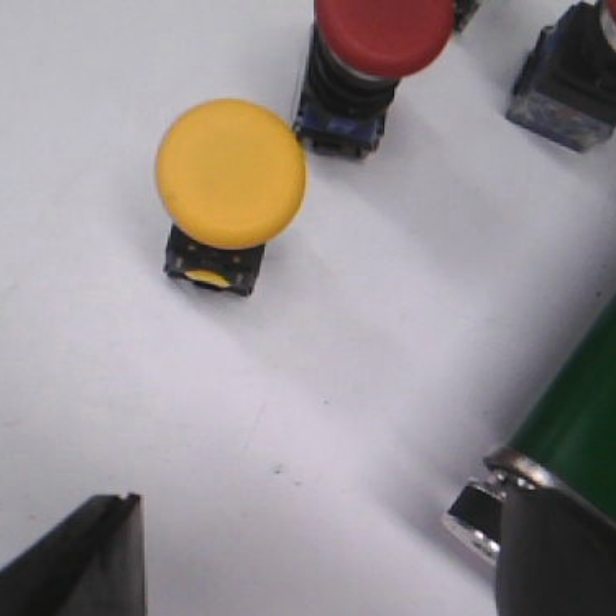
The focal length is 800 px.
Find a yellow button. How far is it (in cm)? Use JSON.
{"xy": [229, 168], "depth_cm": 20.2}
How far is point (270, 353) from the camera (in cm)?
27.4
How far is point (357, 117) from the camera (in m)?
0.255
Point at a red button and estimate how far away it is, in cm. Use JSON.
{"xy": [386, 40], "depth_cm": 21.3}
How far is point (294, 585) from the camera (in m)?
0.266
